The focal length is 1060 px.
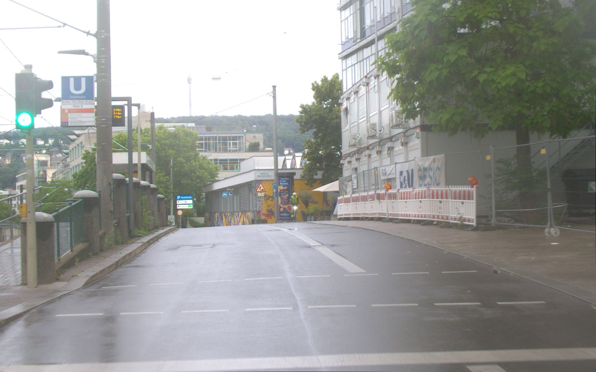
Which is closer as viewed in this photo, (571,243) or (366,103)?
(571,243)

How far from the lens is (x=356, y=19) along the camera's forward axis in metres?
74.4

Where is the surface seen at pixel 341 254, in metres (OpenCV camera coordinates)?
(0.86, 1.36, 20.21)

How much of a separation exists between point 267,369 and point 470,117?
766 inches

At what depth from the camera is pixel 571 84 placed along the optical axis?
25880mm

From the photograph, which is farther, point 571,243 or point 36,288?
point 571,243

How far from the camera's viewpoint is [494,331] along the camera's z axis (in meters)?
9.98

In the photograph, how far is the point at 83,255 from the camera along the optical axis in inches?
738

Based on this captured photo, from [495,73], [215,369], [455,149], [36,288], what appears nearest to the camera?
[215,369]

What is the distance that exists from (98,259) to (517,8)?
14.8 metres

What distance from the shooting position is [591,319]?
1153cm

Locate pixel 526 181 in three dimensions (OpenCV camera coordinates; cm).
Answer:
(713, -2, 3286)

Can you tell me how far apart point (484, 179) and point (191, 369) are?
19.0m

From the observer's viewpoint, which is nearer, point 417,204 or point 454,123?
point 454,123

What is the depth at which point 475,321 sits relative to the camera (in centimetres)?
1067

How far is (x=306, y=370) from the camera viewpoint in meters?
8.26

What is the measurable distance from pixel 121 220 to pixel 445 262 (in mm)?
8922

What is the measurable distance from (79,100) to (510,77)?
9.99 m

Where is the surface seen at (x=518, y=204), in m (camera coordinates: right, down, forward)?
(5.83, 0.58, 27.89)

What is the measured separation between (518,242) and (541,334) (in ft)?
36.9

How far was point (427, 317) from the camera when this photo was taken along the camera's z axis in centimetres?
1099

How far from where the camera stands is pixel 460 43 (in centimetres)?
2705

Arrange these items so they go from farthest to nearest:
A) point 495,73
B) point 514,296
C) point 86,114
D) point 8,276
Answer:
point 495,73 → point 86,114 → point 8,276 → point 514,296
